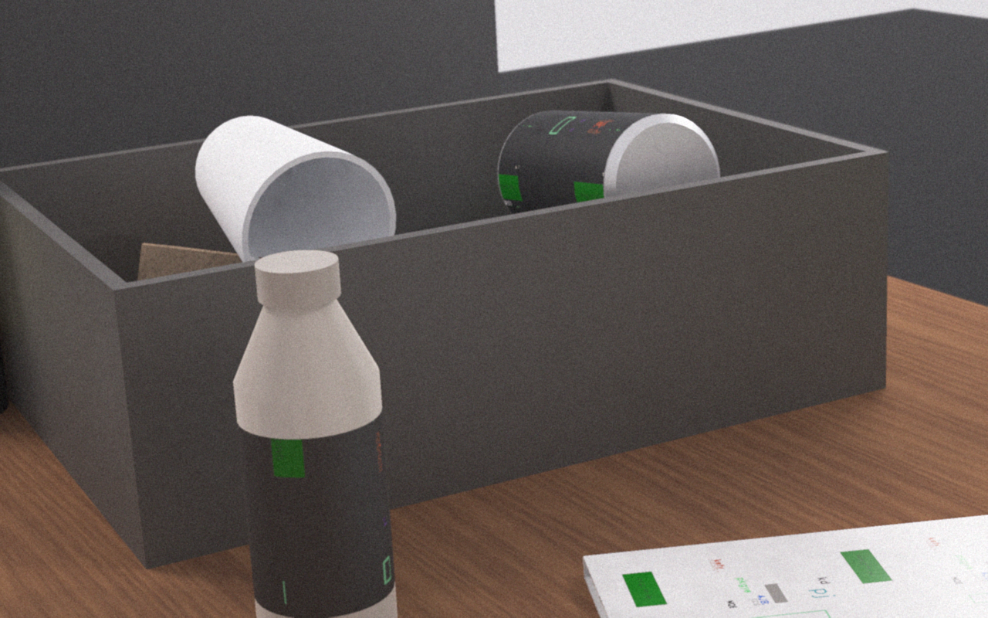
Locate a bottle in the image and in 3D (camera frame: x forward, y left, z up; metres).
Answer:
[312,450], at (0.657, 0.064, -0.050)

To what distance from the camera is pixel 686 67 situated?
6.027 metres

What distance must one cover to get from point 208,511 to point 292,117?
67.1 cm

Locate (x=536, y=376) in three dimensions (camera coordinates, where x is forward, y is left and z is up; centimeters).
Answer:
(82.4, -1.9, -3.0)

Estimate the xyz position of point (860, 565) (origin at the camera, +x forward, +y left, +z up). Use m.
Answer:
(0.707, -0.140, -0.098)

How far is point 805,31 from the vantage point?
660.3cm

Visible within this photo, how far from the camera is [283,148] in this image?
33.39 inches

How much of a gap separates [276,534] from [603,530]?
16.3 centimetres

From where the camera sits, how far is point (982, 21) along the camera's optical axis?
21.688 ft

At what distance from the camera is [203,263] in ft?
2.906

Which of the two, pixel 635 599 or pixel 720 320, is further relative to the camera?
pixel 720 320

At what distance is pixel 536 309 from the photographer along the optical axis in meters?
0.815

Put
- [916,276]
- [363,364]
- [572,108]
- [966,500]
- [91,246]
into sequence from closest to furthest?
1. [363,364]
2. [966,500]
3. [91,246]
4. [572,108]
5. [916,276]

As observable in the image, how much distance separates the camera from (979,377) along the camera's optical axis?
3.042 ft

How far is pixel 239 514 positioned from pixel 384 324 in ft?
0.328

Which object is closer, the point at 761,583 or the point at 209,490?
the point at 761,583

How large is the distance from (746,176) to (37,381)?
1.161 feet

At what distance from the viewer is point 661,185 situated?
89.3 centimetres
